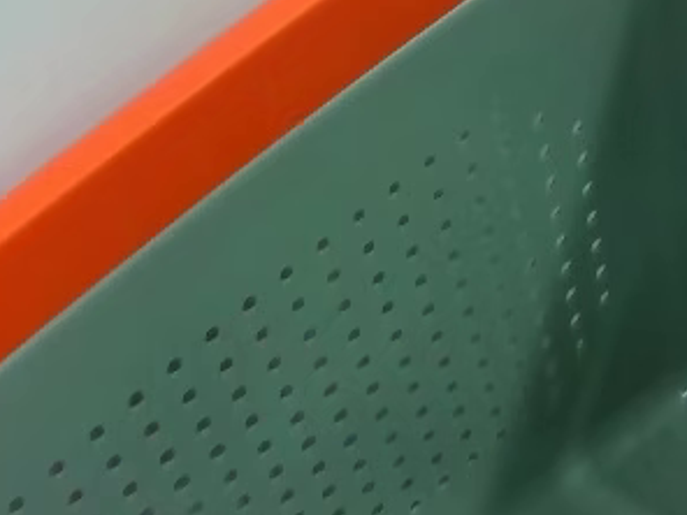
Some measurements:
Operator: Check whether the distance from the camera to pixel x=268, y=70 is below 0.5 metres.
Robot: Yes.
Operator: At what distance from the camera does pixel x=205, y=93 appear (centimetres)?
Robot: 24.8 centimetres.
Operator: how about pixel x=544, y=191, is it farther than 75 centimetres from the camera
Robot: No.
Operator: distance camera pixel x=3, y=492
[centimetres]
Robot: 25.9 centimetres.
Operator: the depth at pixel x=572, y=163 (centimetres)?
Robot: 33.1 centimetres.
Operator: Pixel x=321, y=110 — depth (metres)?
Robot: 0.269 metres.
